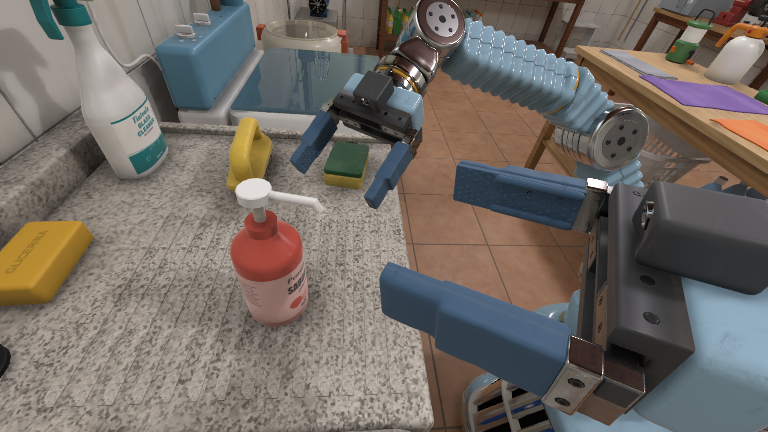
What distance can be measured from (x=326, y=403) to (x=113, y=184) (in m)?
0.47

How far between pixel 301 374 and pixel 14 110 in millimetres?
543

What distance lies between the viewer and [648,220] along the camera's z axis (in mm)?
119

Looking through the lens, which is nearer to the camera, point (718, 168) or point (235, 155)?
point (235, 155)

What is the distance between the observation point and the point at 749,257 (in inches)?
3.99

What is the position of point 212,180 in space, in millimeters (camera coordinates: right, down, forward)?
(-282, -58, 522)

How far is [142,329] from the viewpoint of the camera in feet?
1.10

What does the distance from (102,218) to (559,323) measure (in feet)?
1.84

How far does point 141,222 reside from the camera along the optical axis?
0.44 meters

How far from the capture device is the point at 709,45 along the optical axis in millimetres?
2942

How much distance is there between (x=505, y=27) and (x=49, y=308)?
4.63 m

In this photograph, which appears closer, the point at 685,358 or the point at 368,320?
the point at 685,358

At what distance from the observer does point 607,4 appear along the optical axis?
3.76m

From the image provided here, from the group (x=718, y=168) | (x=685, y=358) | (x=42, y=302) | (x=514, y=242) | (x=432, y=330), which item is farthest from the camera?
(x=718, y=168)

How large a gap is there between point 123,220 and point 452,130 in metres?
2.40

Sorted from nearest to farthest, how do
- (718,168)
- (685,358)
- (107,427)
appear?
(685,358) → (107,427) → (718,168)

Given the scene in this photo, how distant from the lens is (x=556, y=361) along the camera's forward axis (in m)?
0.11

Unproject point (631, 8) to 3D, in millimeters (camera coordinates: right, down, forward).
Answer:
(2937, -2462, 3770)

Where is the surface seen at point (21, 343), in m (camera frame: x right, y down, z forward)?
(-0.360, 0.127, 0.315)

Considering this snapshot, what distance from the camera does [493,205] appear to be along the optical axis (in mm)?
208

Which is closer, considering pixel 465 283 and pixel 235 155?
pixel 235 155

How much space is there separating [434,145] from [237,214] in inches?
80.11

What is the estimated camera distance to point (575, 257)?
5.450 feet
